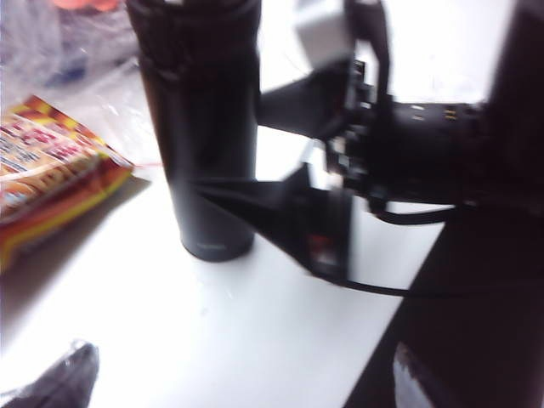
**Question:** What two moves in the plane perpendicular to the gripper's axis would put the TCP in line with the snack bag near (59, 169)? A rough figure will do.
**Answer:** 16 cm to the left / 4 cm down.

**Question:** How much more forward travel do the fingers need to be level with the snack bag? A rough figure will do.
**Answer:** About 21 cm.

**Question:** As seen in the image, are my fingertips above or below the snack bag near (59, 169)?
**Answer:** Below.

